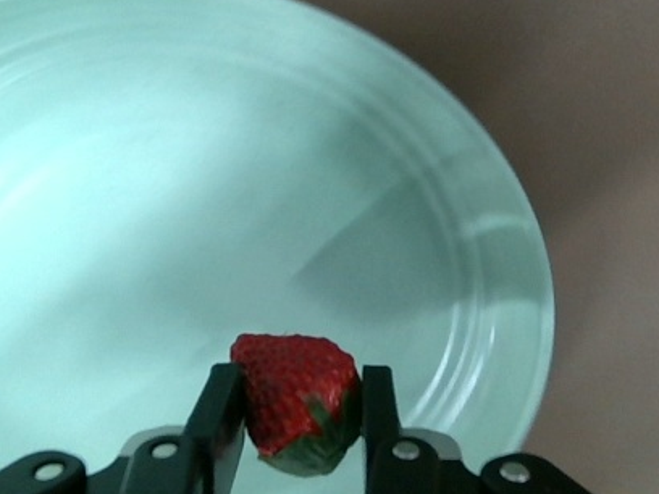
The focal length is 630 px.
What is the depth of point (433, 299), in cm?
17.7
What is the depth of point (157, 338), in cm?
17.9
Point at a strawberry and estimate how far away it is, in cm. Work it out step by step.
Position in the image: (289, 383)
Opposite edges: (295, 334), (295, 475)
Apparent size = 475 − 334 = 141 px
Actual size ≈ 3.1 cm
Depth = focal length × actual size / apparent size = 630 × 3.1 / 141 = 13.9 cm
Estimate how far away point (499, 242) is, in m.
0.161
